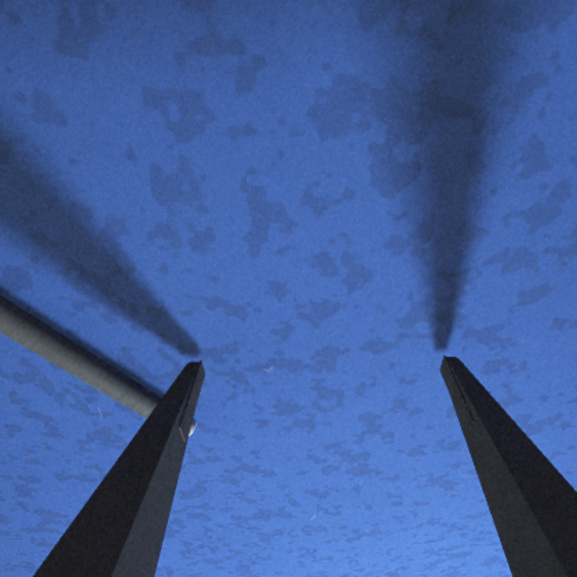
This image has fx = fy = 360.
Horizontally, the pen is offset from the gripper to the left.
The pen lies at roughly 13 centimeters from the camera.
